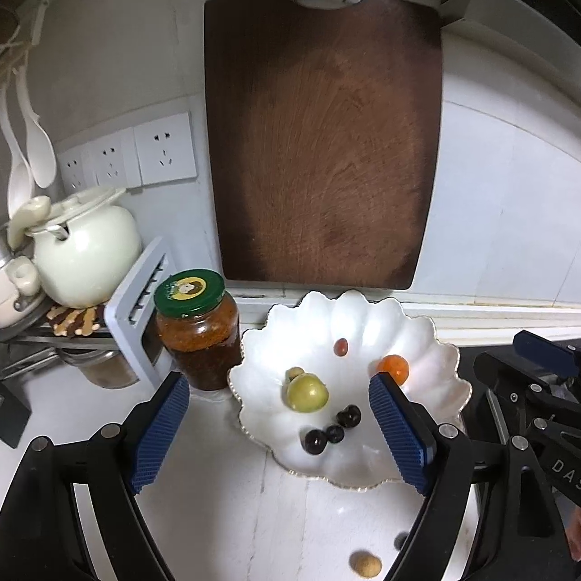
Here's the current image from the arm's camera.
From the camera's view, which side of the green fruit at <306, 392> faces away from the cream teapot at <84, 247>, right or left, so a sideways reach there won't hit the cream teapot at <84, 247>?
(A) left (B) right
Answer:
(B) right
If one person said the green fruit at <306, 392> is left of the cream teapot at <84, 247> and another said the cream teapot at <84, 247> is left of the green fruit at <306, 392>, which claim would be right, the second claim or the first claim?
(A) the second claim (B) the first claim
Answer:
(A) the second claim
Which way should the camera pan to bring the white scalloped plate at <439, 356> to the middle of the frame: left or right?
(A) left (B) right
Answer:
(B) right
